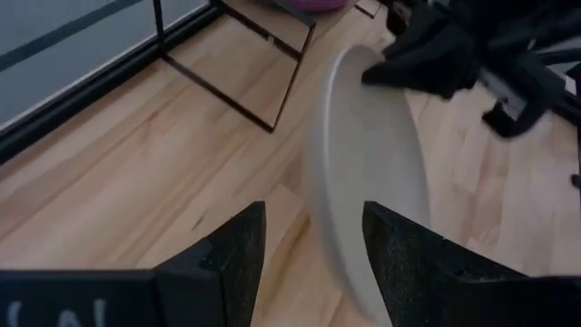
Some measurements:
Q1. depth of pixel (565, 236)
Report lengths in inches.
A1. 19.7 inches

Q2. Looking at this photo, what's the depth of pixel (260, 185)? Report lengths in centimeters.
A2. 38.1 centimeters

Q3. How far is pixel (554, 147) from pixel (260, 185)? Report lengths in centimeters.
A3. 64.4 centimeters

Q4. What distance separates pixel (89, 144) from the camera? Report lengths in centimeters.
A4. 34.3 centimeters

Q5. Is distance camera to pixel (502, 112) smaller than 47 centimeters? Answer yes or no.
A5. yes

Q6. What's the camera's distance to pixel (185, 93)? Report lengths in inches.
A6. 16.3 inches

